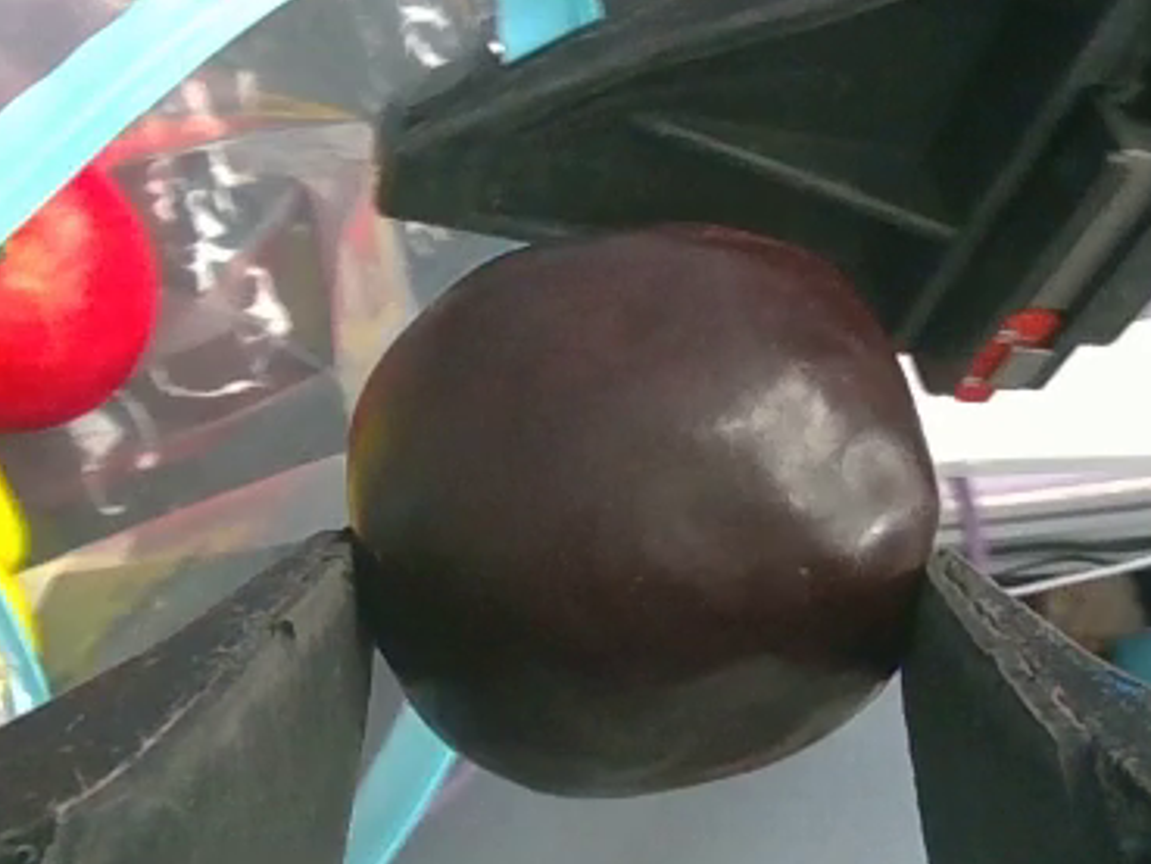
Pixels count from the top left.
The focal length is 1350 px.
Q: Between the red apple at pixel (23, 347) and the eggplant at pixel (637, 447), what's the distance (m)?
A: 0.255 m
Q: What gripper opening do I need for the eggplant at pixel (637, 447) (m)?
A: 0.059 m
